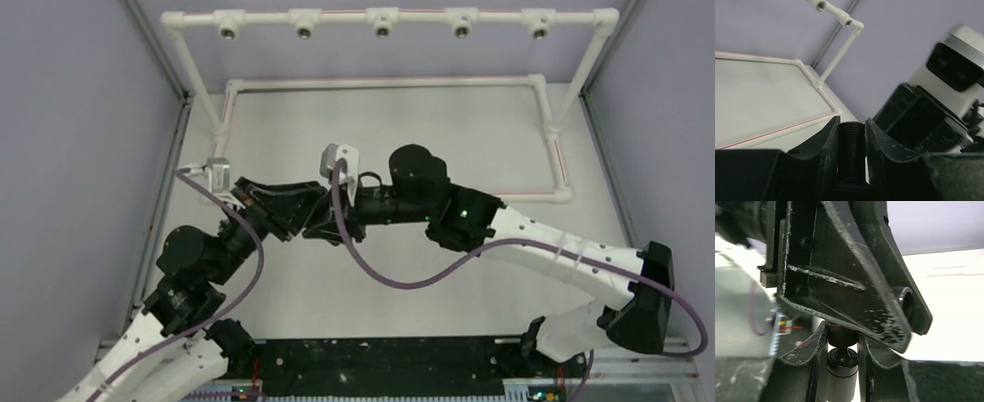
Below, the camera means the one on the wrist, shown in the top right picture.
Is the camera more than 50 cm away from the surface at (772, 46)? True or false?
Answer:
True
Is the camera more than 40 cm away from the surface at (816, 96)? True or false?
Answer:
True
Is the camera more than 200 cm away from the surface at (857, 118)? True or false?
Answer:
False
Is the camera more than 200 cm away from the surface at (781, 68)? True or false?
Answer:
False
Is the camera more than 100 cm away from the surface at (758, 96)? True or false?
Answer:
False
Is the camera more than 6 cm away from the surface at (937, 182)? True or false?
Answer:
False
